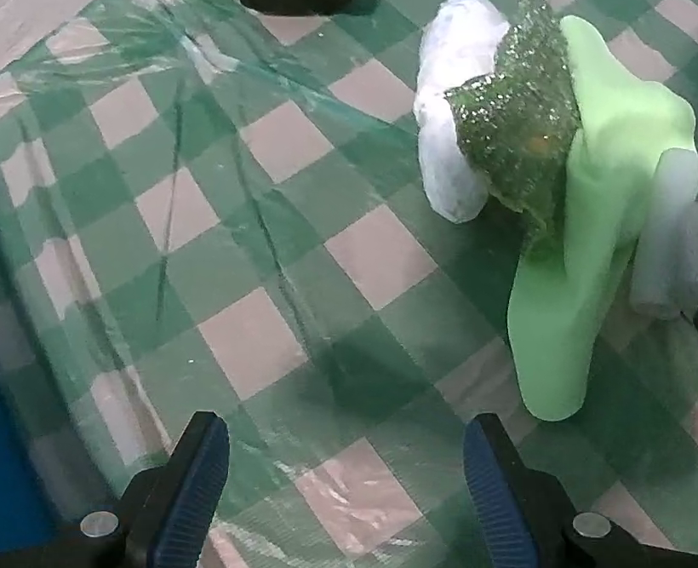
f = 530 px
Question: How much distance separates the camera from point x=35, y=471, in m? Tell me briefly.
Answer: The depth is 0.178 m.

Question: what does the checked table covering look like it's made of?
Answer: shiny, thin plastic

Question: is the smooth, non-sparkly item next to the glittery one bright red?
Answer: no, it's light green

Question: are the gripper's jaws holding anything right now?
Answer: no, there's nothing between them.

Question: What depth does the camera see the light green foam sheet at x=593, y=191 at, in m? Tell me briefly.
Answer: It's about 0.169 m away.

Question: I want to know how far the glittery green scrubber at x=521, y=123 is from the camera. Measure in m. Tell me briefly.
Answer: The camera is 0.162 m from the glittery green scrubber at x=521, y=123.

